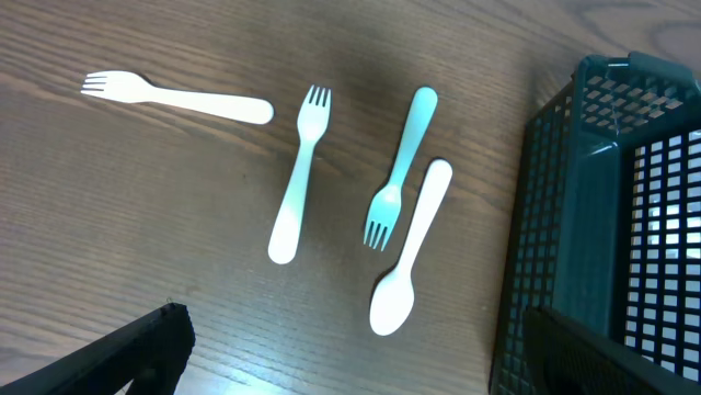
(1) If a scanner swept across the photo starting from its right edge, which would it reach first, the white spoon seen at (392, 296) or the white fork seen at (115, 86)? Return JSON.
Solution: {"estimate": "the white spoon"}
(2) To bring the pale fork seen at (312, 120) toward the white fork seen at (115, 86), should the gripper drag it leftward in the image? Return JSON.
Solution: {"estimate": "yes"}
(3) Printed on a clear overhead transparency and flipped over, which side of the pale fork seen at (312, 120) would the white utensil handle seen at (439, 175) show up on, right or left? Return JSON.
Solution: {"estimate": "left"}
